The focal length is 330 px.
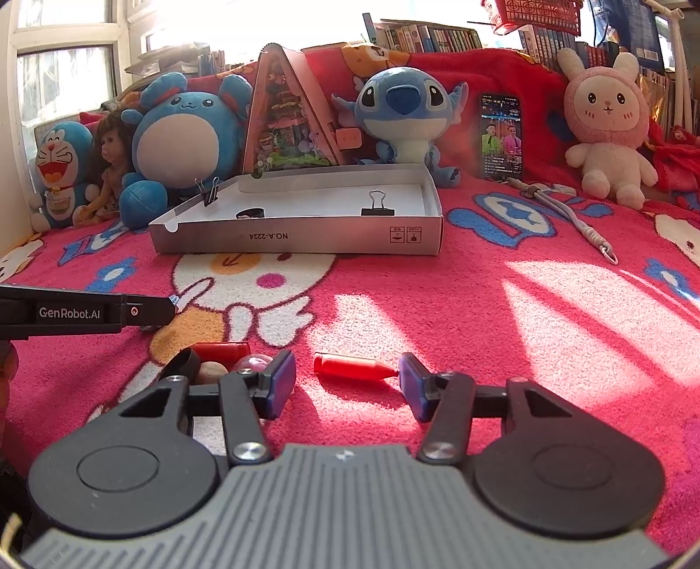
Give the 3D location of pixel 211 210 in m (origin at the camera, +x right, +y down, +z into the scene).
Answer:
(-0.186, -0.094, 0.414)

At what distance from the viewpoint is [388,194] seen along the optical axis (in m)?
0.418

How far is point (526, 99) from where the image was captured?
17.64 inches

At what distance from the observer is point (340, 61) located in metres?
0.489

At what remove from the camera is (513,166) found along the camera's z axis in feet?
1.556

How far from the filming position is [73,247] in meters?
0.375

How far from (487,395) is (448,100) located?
46.1cm

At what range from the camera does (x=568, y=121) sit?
0.425 metres

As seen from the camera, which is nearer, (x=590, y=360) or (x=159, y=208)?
(x=590, y=360)

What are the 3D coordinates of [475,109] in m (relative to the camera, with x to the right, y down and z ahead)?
(0.222, -0.291, 0.475)

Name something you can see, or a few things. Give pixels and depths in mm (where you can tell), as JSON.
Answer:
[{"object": "red cap", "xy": [221, 350], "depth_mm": 169}, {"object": "red crayon-like stick", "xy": [352, 367], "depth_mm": 160}, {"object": "black ring", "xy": [186, 361]}, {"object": "brown bead", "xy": [212, 372]}, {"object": "clear pink marble", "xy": [254, 362]}]

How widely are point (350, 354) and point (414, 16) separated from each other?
68.2 cm

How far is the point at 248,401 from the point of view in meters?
0.077

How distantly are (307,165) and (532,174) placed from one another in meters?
0.375

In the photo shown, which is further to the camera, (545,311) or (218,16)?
(218,16)

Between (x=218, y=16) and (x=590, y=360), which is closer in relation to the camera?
(x=590, y=360)

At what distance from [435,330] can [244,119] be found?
18.50 inches

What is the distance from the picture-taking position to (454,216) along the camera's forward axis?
1.124 feet
